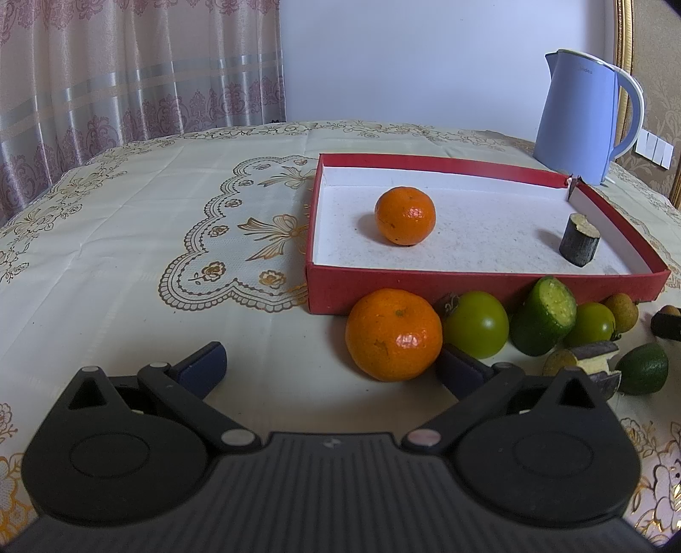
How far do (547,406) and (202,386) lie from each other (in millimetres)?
120

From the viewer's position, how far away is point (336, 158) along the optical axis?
30.2cm

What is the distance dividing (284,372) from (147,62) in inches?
37.68

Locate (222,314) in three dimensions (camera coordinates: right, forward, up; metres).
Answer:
(-0.064, 0.177, -0.026)

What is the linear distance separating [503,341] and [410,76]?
1.11m

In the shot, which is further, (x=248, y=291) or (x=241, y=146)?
(x=241, y=146)

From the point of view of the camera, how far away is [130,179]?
366 mm

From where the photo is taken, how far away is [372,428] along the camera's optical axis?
0.12 metres

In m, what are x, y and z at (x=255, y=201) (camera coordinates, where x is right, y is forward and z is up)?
(-0.073, 0.293, 0.065)

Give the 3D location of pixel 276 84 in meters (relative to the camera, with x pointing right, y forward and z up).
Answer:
(-0.225, 1.128, 0.760)

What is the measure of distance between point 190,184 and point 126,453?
1.117ft

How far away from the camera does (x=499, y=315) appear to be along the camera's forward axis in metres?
0.14

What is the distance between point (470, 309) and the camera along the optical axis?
0.14 m

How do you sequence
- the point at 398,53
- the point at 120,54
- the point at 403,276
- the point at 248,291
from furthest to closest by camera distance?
the point at 398,53, the point at 120,54, the point at 248,291, the point at 403,276

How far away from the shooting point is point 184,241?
0.24 m

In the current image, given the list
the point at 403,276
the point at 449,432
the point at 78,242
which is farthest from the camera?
the point at 78,242

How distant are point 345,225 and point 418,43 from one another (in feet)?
3.34

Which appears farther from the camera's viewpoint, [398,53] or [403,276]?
[398,53]

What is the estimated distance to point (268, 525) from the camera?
3.7cm

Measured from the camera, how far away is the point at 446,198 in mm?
294

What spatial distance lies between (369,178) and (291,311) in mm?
184

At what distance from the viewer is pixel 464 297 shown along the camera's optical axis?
0.488 feet

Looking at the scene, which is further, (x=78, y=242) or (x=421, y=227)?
(x=78, y=242)
